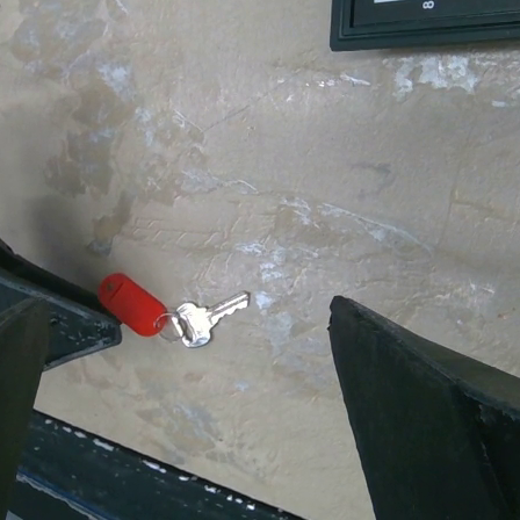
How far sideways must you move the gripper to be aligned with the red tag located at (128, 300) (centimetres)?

left: 3.5

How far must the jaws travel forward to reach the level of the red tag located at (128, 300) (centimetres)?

10.1

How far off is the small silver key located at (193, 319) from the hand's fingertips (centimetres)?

13.8

